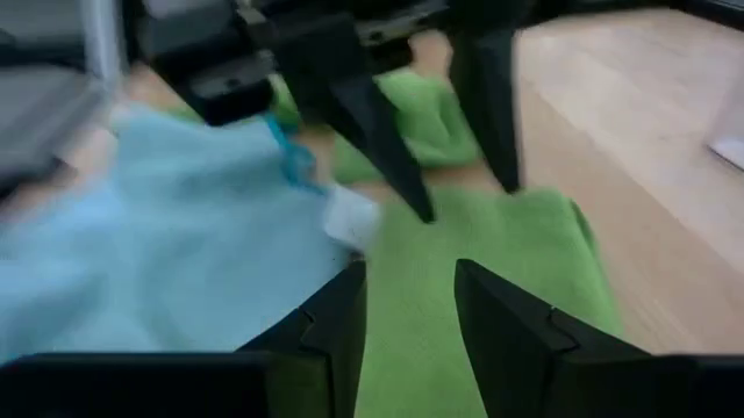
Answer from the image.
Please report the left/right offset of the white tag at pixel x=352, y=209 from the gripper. left 2.3 centimeters
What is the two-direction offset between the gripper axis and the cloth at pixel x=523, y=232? right 6.7 centimeters, down 2.4 centimeters
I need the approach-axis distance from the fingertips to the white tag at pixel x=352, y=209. 10.5 centimeters
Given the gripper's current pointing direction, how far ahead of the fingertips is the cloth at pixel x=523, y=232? 8.3 centimeters
